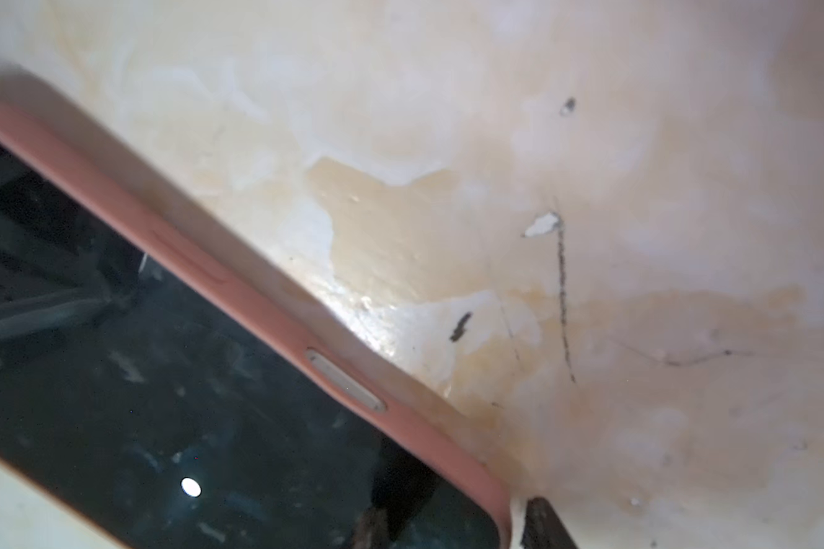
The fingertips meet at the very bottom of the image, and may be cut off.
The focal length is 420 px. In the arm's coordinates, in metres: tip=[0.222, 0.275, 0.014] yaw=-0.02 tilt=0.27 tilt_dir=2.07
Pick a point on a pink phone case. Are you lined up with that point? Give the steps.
Pink phone case: pixel (237, 294)
Going straight down, the gripper lands at: (448, 523)
Error right in the picture ≈ -0.045 m
Error up in the picture ≈ 0.048 m
Picture right, in the arm's axes = (cos(yaw), sin(yaw)) = (cos(-0.02), sin(-0.02)) = (1.000, -0.020)
Picture up, in the arm's axes = (-sin(yaw), cos(yaw)) = (0.020, 1.000)
Move = error right × picture right + error up × picture up = -0.045 × (1.000, -0.020) + 0.048 × (0.020, 1.000) = (-0.044, 0.049) m
Goal = tip + move = (0.222, 0.275) + (-0.044, 0.049) = (0.178, 0.324) m
Length of the move = √((-0.044)² + 0.049²) = 0.066 m
Lined up (within 0.02 m)? 0.066 ≥ 0.02, so no
